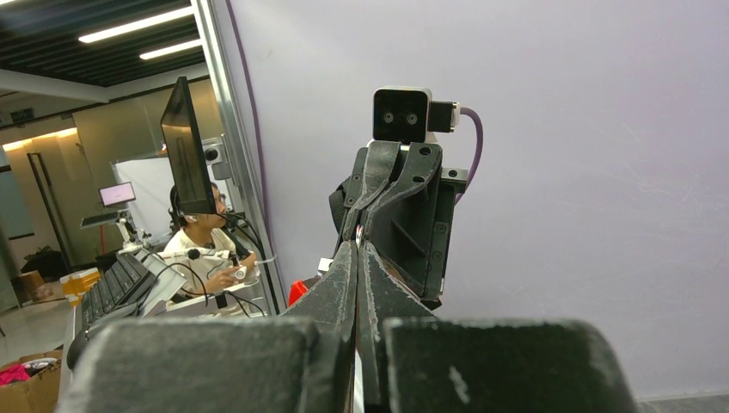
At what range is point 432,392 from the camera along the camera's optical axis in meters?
0.03

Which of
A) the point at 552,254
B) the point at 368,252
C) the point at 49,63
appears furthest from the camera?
the point at 49,63

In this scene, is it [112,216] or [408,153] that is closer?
[408,153]

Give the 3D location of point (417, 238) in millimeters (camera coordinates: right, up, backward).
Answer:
(34, -19, -230)

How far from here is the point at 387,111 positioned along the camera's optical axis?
0.925ft

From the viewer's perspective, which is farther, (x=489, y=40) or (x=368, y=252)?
(x=489, y=40)

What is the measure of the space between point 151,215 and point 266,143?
4.12 meters

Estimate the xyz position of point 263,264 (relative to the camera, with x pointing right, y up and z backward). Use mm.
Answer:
(-195, -112, -725)

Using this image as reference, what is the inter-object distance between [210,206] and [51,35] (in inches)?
170.73

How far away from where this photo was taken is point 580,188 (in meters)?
0.65

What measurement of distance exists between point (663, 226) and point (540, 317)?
0.27 meters

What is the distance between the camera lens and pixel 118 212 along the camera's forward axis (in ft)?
12.96

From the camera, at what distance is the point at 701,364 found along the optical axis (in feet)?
2.23

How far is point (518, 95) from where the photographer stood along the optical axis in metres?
0.64

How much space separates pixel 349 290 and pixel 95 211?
5703mm

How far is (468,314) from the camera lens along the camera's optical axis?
2.364 ft

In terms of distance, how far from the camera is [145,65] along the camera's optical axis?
442.8 centimetres

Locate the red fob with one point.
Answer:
[297, 292]
